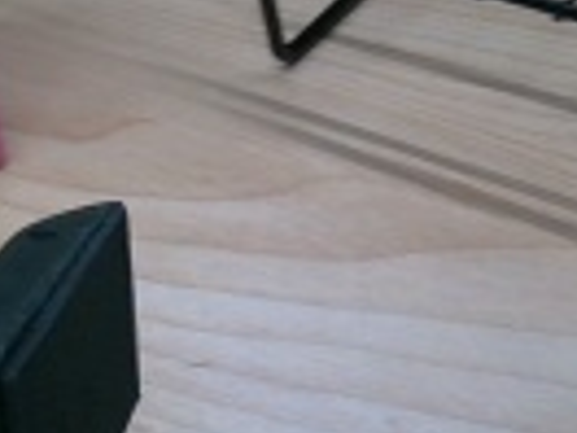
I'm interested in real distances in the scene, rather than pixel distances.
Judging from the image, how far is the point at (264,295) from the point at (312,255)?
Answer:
1.3 centimeters
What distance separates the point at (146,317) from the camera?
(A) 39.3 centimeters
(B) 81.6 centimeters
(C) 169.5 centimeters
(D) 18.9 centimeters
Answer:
D
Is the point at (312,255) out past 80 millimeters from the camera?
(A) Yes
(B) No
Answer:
A
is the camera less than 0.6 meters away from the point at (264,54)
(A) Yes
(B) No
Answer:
A
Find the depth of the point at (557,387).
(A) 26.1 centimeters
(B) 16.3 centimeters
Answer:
B
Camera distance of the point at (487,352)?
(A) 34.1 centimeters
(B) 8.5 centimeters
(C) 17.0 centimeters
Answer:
C
